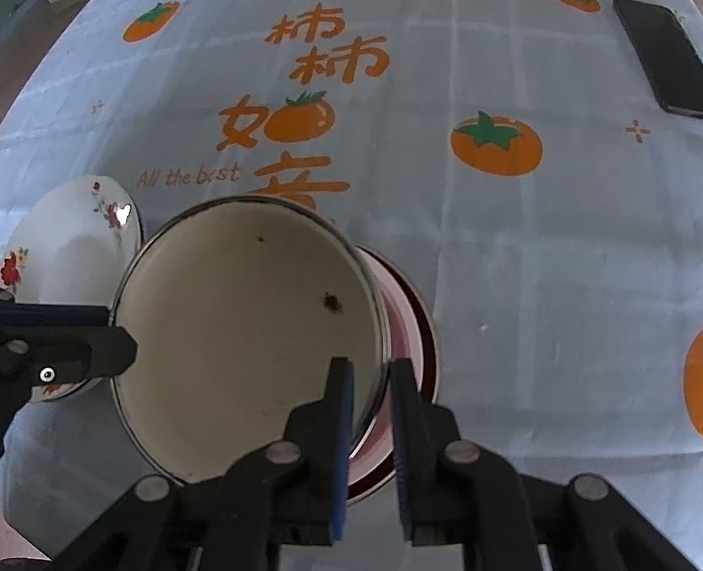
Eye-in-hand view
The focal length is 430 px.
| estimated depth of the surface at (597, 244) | 22.9cm. |
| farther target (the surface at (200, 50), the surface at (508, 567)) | The surface at (200, 50). |
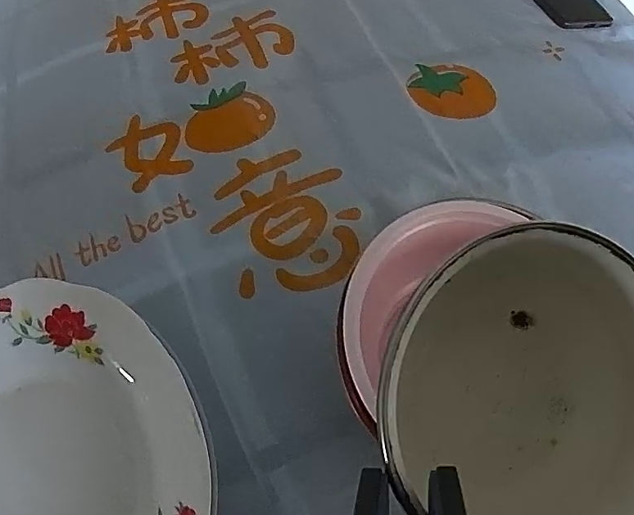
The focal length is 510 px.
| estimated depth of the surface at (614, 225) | 29.0cm. |
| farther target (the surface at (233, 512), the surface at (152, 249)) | The surface at (152, 249). |
